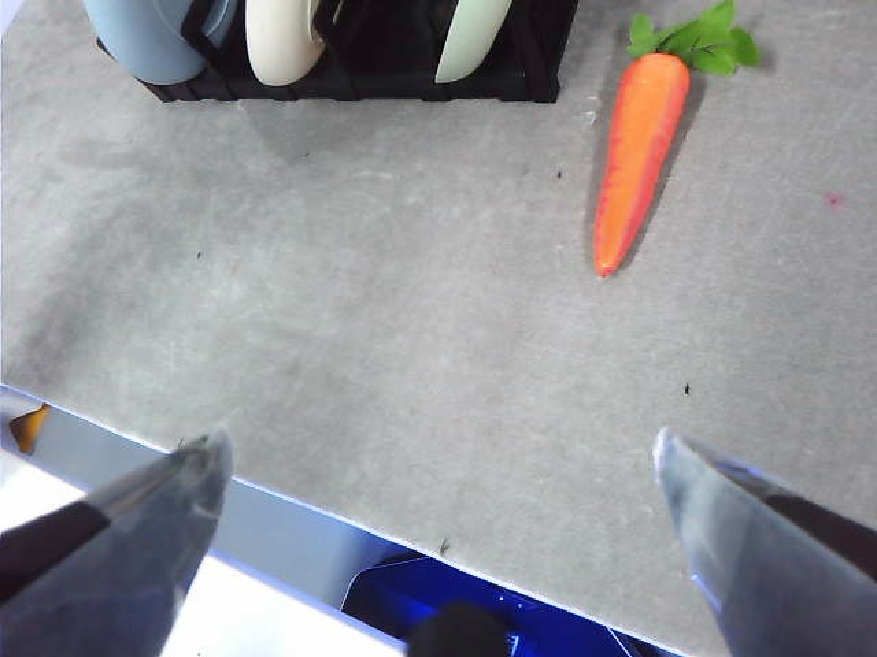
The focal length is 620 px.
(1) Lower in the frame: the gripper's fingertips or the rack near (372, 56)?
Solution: the gripper's fingertips
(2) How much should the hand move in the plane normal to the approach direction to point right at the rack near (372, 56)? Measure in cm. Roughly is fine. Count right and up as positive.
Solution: -6, 9
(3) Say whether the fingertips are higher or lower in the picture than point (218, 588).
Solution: higher
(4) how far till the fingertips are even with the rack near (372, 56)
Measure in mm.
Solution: 419
